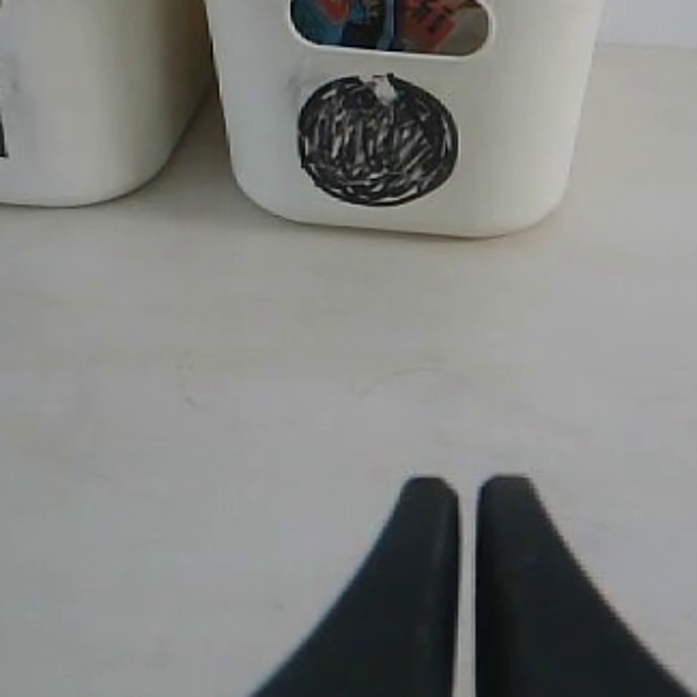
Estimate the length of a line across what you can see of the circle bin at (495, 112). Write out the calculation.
Real span ≈ 15.6 cm
Edges: (211, 16), (599, 16)
Span in pixels = 599 - 211 = 388 px
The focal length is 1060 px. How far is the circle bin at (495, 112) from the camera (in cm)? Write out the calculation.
Distance from the camera = focal length × real span / span in pixels = 1060 × 15.6 / 388 = 42.6 cm
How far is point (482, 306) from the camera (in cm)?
44.0
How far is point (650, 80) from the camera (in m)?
0.624
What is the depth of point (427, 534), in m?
0.100
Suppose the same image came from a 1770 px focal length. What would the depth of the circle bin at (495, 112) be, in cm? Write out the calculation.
Distance from the camera = focal length × real span / span in pixels = 1770 × 15.6 / 388 = 71.2 cm
